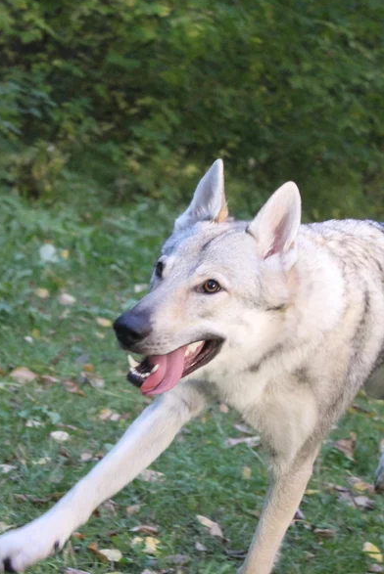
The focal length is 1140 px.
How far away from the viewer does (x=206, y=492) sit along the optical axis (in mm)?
5254

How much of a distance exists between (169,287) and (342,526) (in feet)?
6.58

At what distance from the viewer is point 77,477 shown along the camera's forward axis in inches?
200

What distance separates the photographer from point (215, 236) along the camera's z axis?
4057 mm

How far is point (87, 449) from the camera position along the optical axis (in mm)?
5564

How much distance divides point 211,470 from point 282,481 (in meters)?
1.40

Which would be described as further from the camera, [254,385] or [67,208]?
[67,208]

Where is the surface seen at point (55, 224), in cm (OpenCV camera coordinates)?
(-121, -55, 1014)

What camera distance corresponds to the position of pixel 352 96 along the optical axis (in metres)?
13.4

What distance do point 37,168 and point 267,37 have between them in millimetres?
3335

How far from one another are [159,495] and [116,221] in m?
6.33

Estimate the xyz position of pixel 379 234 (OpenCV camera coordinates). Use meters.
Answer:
(0.79, -0.22, 4.83)

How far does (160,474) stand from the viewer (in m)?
5.34

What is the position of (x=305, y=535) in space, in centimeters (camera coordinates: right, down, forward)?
(51, 113, 512)

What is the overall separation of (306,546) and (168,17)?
8039 millimetres

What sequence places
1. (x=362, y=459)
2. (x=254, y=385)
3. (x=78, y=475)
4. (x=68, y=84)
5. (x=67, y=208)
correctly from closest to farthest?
(x=254, y=385) → (x=78, y=475) → (x=362, y=459) → (x=67, y=208) → (x=68, y=84)

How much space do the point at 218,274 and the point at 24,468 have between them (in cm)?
166

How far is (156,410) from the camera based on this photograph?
4078 mm

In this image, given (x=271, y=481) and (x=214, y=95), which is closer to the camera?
(x=271, y=481)

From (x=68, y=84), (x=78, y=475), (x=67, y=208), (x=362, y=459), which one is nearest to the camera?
(x=78, y=475)

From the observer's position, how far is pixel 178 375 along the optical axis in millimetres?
3811

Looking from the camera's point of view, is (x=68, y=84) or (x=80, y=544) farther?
(x=68, y=84)

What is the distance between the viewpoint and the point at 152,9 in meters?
11.4
